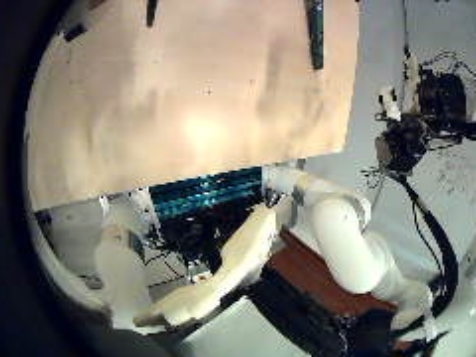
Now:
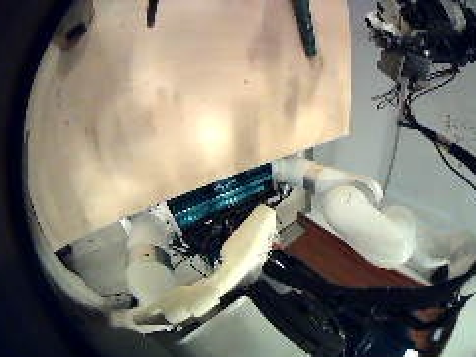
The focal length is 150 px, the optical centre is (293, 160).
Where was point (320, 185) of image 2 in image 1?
[309, 197]
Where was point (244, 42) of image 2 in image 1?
[256, 45]
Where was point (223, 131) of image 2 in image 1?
[219, 127]
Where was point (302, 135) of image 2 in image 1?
[296, 145]
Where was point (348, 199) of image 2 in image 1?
[340, 212]
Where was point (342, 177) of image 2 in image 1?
[335, 190]
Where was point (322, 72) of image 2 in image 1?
[325, 86]
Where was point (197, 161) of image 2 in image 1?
[190, 153]
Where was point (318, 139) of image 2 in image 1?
[311, 152]
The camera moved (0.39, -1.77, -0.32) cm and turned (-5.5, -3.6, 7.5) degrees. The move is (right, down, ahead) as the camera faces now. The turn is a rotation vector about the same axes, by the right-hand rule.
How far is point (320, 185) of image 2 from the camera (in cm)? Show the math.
Same point in image 1: (309, 197)
Lens distortion: small
Without the rotation = (309, 197) rotated by (5.5, 3.6, -7.5) degrees = (322, 179)
Parallax in y = 179 - 185 = -6 px, too small to triangulate
Estimated depth ≈ 39.0 cm
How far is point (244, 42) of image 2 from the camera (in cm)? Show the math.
Same point in image 1: (256, 45)
Lens distortion: too large to triangulate
Estimated depth ≈ 27.1 cm
